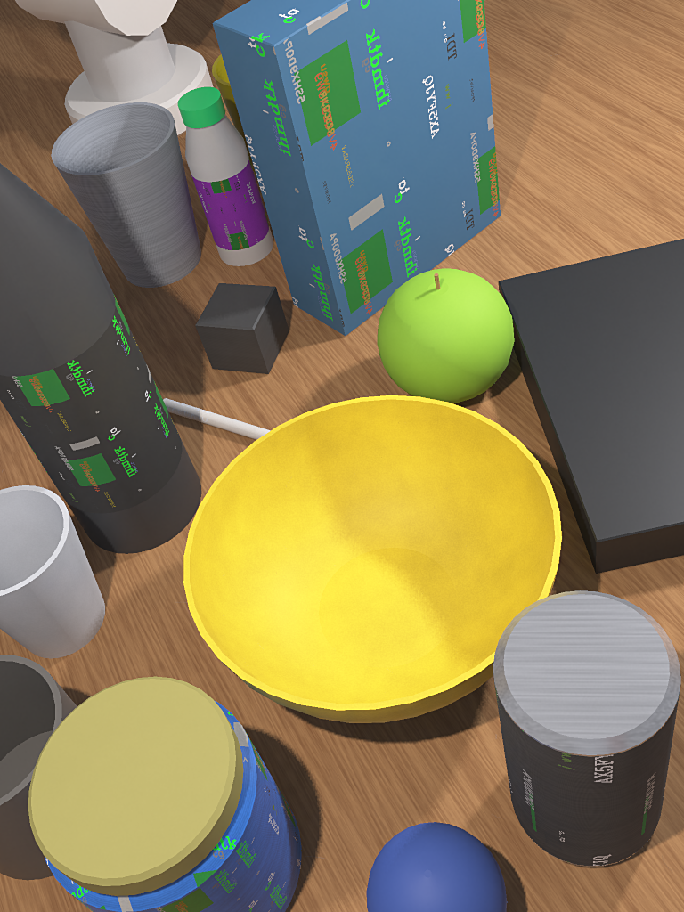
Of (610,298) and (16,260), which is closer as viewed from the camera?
(16,260)

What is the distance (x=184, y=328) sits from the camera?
2.338 ft

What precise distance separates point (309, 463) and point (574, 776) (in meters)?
0.248

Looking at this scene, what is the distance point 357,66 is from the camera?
22.24 inches

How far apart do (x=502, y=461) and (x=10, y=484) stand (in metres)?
0.326

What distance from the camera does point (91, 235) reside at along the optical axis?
0.812 metres

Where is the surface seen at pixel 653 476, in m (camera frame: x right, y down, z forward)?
(0.162, 0.010, 0.516)

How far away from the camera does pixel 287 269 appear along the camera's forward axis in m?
0.677

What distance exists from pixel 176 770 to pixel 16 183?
0.263 metres

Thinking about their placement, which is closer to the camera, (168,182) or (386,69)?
(386,69)

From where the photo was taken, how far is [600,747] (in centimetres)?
33.7

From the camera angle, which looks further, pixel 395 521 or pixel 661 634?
pixel 395 521

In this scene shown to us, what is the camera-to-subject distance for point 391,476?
21.83 inches

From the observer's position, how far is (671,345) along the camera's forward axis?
1.880 ft

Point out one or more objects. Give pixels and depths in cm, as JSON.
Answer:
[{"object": "bowl", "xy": [371, 557], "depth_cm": 54.7}, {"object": "cup", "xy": [55, 591], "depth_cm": 50.2}]

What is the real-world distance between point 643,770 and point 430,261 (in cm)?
42.6

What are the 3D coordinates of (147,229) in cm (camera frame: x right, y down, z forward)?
(-13.9, -16.2, 70.4)

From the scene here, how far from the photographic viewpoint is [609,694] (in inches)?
13.62
